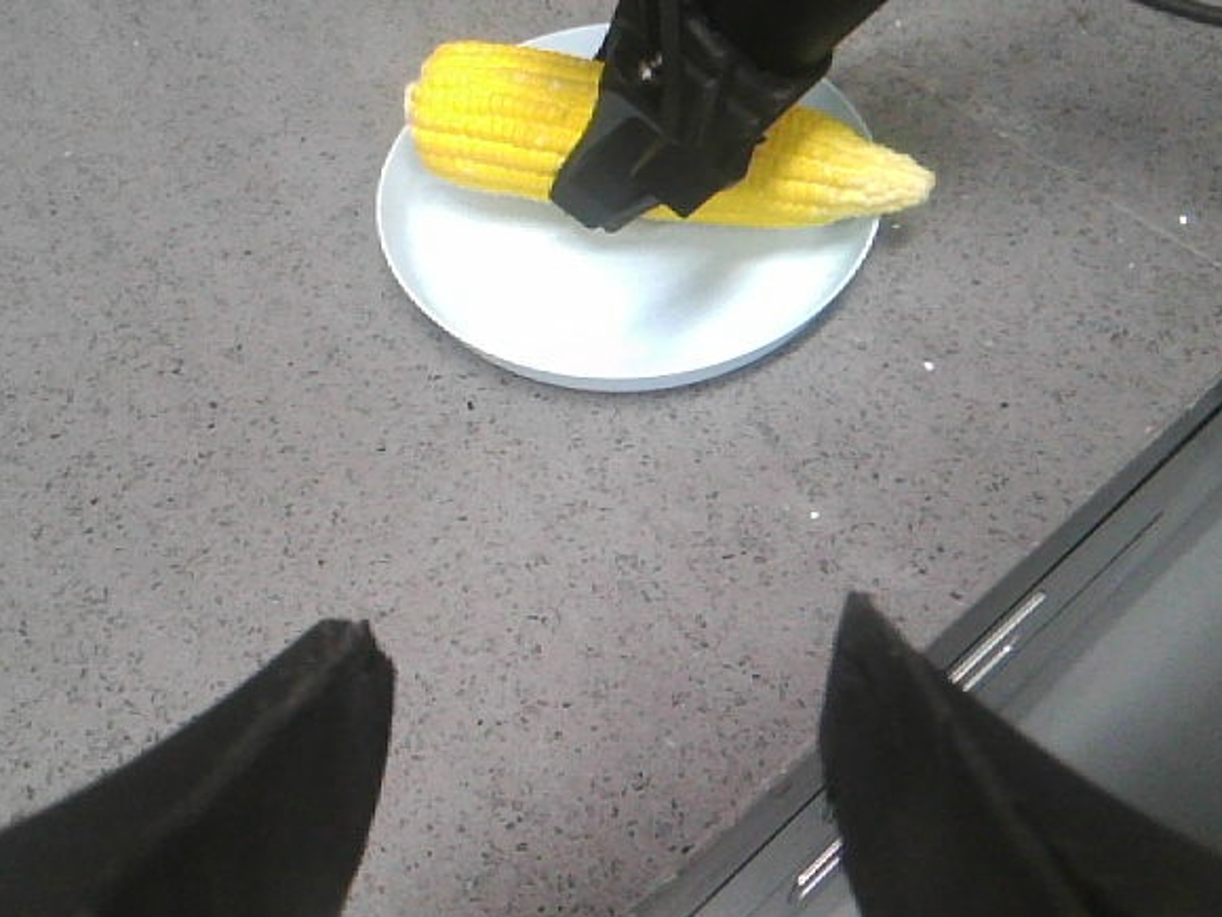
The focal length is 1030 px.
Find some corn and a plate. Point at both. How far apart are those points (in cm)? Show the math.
Corn: at (500, 114), depth: about 35.9 cm
Plate: at (658, 304), depth: about 36.5 cm
Gap in the image plane: about 8.5 cm
Depth gap = 36.5 - 35.9 = 0.6 cm
Total distance = sqrt(gap in the image plane^2 + depth gap^2) = sqrt(8.5^2 + 0.6^2) = 8.5 cm
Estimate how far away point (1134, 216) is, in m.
0.380
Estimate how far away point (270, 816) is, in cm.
8.8
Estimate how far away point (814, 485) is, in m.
0.326
